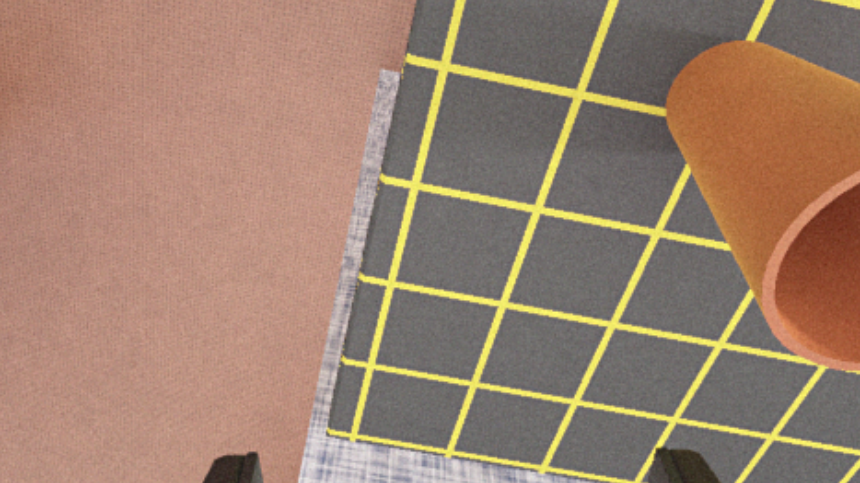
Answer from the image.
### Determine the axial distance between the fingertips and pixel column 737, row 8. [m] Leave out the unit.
0.142

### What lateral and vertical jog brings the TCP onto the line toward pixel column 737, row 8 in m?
0.110 to the right / 0.062 up

